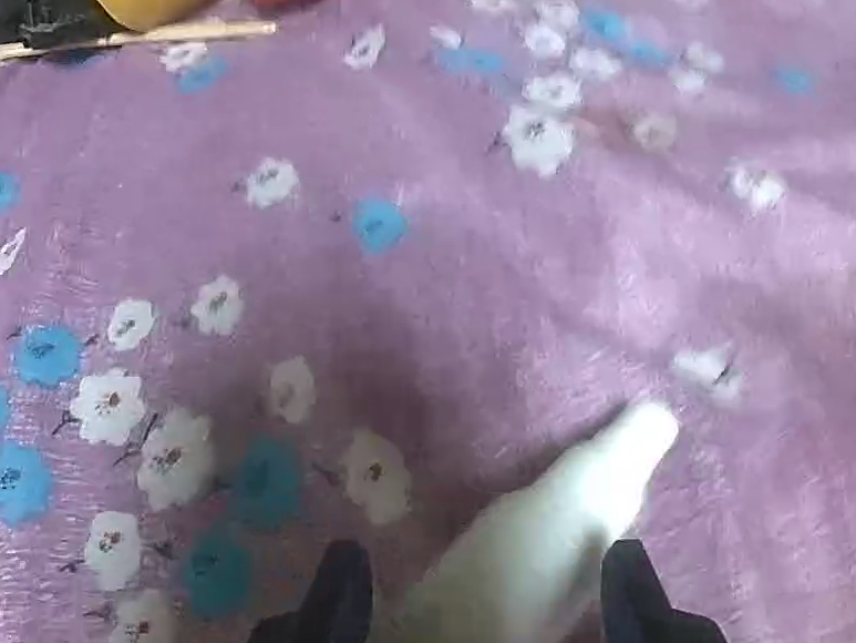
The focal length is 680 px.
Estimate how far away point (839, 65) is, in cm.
28.1
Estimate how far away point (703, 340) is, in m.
0.185
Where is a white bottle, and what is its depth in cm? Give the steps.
Location: (478, 630)
Edge pixels: (464, 533), (568, 634)
Apparent size = √((568 − 464)² + (634 − 533)²) = 145 px
True size ≈ 3.2 cm
Distance from the camera = focal length × true size / apparent size = 680 × 3.2 / 145 = 15.0 cm
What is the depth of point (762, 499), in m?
0.161
